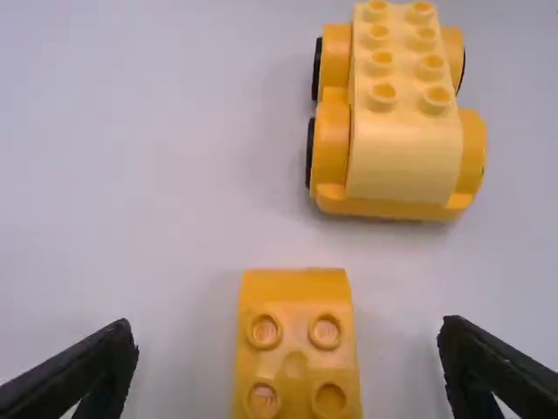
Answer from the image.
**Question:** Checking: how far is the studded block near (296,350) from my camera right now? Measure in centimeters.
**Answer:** around 8.7 centimeters

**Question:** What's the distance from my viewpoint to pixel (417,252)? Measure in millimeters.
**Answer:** around 125 millimeters

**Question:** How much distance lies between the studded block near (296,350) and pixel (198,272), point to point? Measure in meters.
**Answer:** around 0.051 meters

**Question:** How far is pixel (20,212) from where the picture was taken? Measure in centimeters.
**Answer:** around 13.7 centimeters

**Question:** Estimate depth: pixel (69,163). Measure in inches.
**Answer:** around 5.9 inches

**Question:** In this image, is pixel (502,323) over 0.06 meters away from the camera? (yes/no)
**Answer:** yes

